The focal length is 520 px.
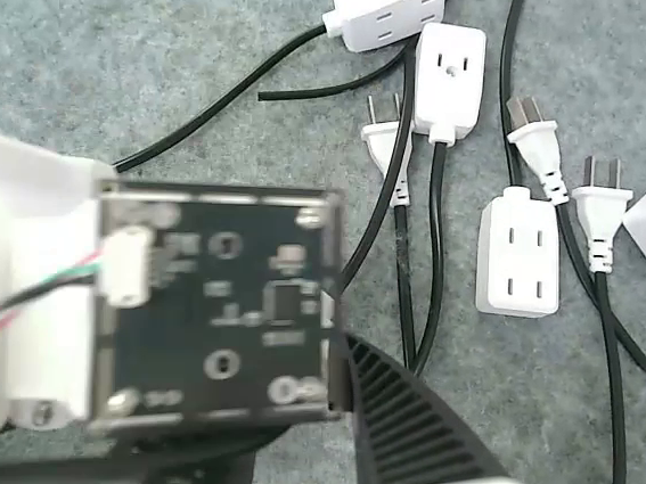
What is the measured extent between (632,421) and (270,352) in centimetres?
20.1

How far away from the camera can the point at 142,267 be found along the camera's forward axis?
3.48 inches

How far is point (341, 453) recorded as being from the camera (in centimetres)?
22.4

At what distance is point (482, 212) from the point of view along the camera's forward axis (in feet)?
0.803

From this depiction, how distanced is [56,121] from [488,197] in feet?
0.697

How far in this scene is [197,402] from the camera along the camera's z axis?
90 mm

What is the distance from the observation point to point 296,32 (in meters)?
0.276

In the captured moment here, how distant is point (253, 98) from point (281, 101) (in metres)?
0.015

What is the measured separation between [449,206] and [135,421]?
19.3 cm

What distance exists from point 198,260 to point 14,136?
8.10 inches

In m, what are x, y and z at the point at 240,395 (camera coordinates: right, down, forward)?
(-0.014, 0.027, 0.092)

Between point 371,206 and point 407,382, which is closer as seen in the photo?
point 407,382

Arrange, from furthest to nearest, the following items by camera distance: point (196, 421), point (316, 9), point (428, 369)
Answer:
1. point (316, 9)
2. point (428, 369)
3. point (196, 421)

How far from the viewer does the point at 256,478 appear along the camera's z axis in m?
0.219

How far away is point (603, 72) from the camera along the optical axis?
270 mm

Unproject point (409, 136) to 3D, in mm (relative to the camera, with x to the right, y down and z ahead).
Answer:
(42, -51, 249)

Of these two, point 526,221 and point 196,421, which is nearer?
point 196,421

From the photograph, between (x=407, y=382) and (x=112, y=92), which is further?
(x=112, y=92)

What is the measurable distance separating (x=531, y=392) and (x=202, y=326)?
0.183 meters

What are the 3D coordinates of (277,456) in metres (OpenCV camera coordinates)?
(-0.019, 0.091, 0.221)

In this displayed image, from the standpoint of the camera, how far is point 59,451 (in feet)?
0.714

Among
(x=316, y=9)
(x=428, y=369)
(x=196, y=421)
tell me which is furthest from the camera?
(x=316, y=9)

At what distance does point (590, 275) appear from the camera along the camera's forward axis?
239 mm
